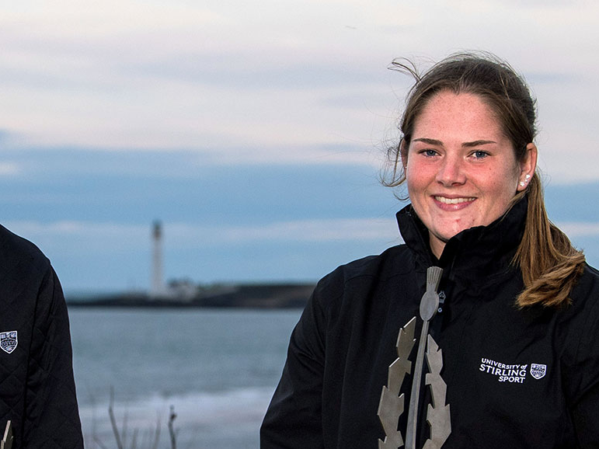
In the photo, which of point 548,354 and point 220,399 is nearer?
point 548,354

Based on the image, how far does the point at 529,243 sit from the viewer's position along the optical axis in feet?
8.92

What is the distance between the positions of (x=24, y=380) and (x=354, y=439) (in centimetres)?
76

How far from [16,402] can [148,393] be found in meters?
29.4

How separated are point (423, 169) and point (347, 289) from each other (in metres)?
0.34

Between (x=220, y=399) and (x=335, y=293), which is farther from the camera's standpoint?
(x=220, y=399)

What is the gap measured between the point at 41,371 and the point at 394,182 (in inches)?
40.7

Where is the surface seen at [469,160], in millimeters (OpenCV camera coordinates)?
(379, -143, 2771)

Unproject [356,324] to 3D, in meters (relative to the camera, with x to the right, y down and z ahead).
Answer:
(0.13, 0.23, 2.83)

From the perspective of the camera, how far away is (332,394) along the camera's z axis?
2833 mm

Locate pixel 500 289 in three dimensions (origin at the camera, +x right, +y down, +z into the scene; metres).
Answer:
(0.44, 0.14, 2.73)

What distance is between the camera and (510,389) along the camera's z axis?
2.62 metres

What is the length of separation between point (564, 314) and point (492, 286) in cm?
18

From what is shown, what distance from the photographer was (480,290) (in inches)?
107

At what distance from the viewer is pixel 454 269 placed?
108 inches

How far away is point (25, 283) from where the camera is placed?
9.25 ft

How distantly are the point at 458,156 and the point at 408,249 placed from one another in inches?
11.0

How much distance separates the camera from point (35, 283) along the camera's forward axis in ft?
9.29

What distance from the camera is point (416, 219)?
2.85m

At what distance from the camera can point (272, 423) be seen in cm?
290

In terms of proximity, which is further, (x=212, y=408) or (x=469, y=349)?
(x=212, y=408)
